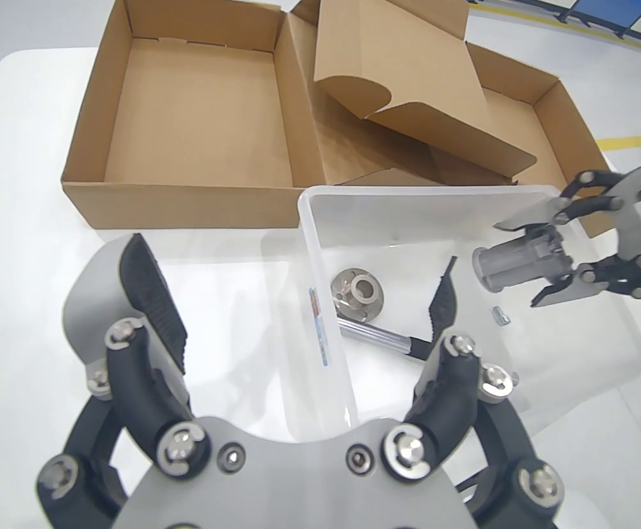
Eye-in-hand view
Tell me how far into the scene the point at (272,236) sits, measured from the camera. [centimeters] 33.1 cm
How far does the camera sit from the white counter at pixel (24,160)? [centimeters] 27.2 cm
Which of these two is further from the camera: the single bin at pixel (420,190), the point at (421,19)? the point at (421,19)
Depth of the point at (149,420) from the viewer? [centimeters] 6.8 cm
Checking: how far is the point at (154,180) from my camera right now? [centimeters] 31.2 cm
Tell me how far into the scene the point at (478,187) sits, measured from the camera. [centimeters] 32.4 cm
Is the point at (296,83) out past 20 cm from the camera? yes
